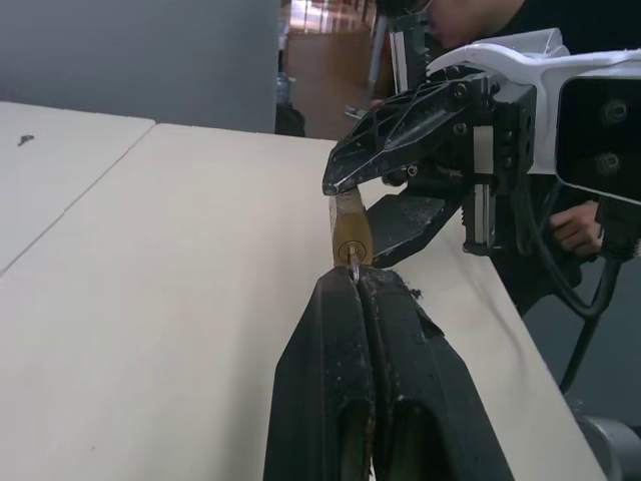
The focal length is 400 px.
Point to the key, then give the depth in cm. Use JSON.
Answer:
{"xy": [354, 269], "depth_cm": 9.5}

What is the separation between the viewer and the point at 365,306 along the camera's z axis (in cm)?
7.6

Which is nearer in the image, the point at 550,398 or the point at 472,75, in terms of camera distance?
the point at 472,75

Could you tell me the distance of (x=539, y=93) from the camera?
147 millimetres

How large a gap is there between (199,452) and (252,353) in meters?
0.06

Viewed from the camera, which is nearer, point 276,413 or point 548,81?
point 276,413

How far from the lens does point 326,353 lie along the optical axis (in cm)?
6.3

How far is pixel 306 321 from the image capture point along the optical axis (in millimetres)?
75

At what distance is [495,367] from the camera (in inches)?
10.08

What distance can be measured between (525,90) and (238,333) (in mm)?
200

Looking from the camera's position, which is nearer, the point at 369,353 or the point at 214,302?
the point at 369,353

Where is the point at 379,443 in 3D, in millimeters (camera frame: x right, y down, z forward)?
(9, 31, 61)

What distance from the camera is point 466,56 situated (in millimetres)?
164

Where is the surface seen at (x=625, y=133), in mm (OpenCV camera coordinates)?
(95, -34, 120)

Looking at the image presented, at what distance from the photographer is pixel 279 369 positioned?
2.71 inches

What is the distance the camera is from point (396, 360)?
6.2 centimetres

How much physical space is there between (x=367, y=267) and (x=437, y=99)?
8.1 cm

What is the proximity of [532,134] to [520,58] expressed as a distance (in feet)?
0.10
